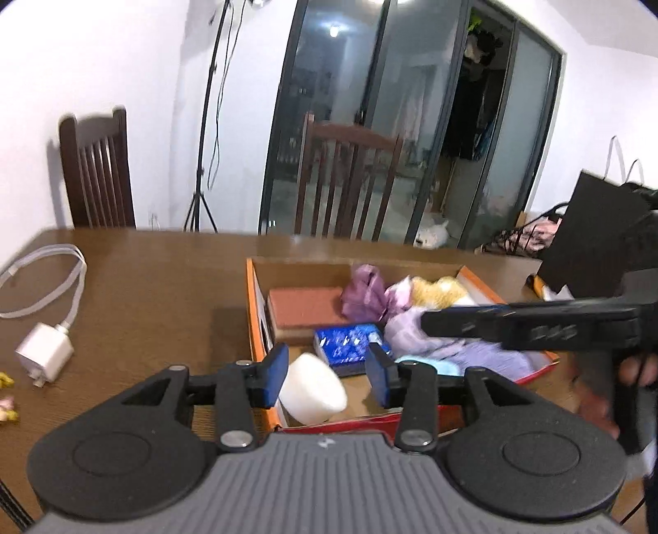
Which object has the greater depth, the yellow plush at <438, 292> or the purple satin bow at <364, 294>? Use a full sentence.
Comparing the purple satin bow at <364, 294> and the yellow plush at <438, 292>, the more distant object is the yellow plush.
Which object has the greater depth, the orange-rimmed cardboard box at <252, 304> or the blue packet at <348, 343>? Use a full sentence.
Comparing the blue packet at <348, 343> and the orange-rimmed cardboard box at <252, 304>, the more distant object is the blue packet.
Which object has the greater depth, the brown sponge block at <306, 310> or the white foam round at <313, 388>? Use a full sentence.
Comparing the white foam round at <313, 388> and the brown sponge block at <306, 310>, the more distant object is the brown sponge block.
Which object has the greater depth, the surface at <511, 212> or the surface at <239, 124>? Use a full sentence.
Comparing the surface at <239, 124> and the surface at <511, 212>, the more distant object is the surface at <511, 212>.
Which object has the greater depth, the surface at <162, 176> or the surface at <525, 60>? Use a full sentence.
Comparing the surface at <525, 60> and the surface at <162, 176>, the more distant object is the surface at <525, 60>.
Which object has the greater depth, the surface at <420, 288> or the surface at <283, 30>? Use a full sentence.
Comparing the surface at <283, 30> and the surface at <420, 288>, the more distant object is the surface at <283, 30>.
